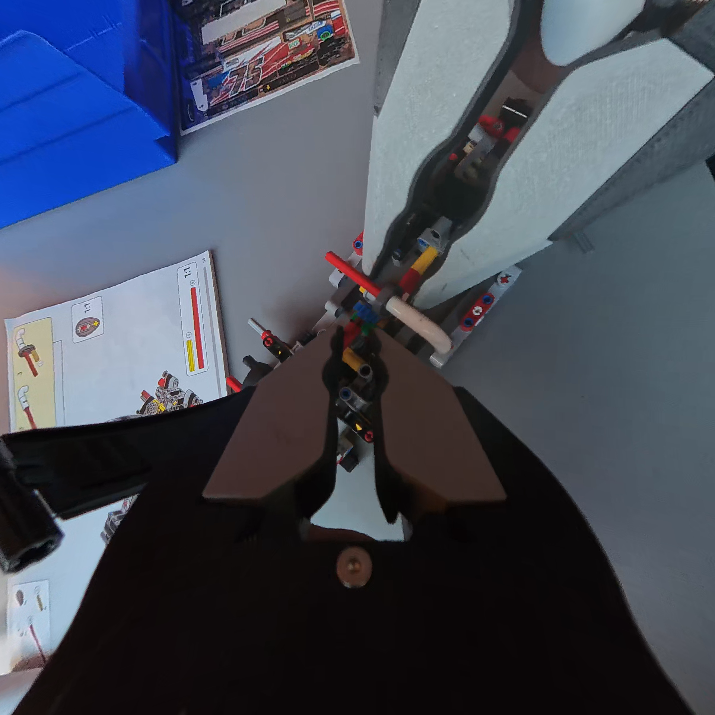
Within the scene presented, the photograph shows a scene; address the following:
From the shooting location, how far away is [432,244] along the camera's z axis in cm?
14.9

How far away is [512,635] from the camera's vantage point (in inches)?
1.68

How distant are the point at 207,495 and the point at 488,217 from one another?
0.357 feet

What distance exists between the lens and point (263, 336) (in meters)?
0.17

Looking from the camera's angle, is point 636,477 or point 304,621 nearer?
point 304,621

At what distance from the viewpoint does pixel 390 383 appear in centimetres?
9.6

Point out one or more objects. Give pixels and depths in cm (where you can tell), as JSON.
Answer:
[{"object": "booklet", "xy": [116, 348], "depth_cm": 23.3}, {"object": "blue bin", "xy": [77, 97], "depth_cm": 18.9}, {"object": "desk", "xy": [580, 387], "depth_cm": 16.3}, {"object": "tan bent tube", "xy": [418, 323], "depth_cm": 12.4}, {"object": "brick model", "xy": [340, 278]}]

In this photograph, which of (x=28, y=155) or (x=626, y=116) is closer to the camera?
(x=626, y=116)

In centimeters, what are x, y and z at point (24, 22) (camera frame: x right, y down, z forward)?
(-32.1, -32.2, 28.9)

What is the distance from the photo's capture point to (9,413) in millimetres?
247

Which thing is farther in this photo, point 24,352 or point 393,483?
point 24,352

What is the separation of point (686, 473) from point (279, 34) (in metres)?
0.41

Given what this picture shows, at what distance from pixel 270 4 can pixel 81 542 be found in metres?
0.45

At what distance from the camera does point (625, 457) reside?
6.06 inches

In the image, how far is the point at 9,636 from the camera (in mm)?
208

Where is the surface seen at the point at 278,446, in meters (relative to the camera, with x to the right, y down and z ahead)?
(-0.020, 0.022, 0.075)

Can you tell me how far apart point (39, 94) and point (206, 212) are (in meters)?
0.10

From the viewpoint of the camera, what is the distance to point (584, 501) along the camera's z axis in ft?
0.51
